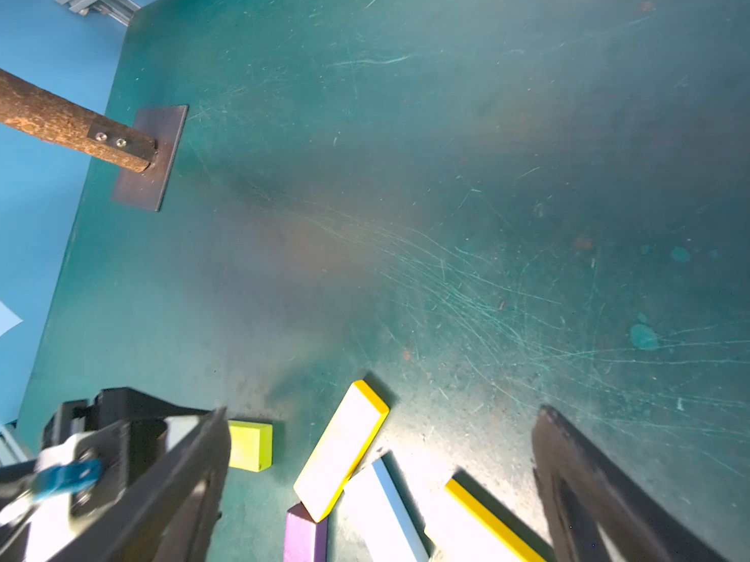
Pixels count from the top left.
Could you work out how far sideways the hand needs to shift to line up with the lime-green block near <250, 434> (metres)? Left by 0.105 metres.
Describe the move, relative to the hand, that would put the fingertips at the purple block near <304, 533>. Give it in metres. Left by 0.051 metres, down by 0.198 metres, forward by 0.072 metres.
How far forward, along the gripper's axis, is the light-blue block near <378, 512> from the tips of the jaws (metres)? 0.067 metres.
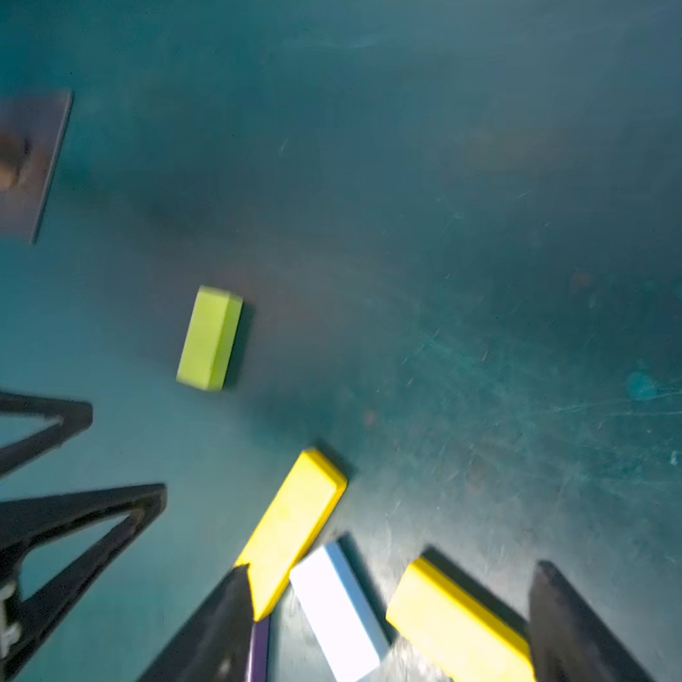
Could you work out how far sideways the hand needs to shift to line up with the light-blue block near <340, 616> (metres)? Left by 0.023 metres.
How far forward, along the gripper's axis, is the light-blue block near <340, 616> from the tips of the jaws (metres)? 0.093 metres.
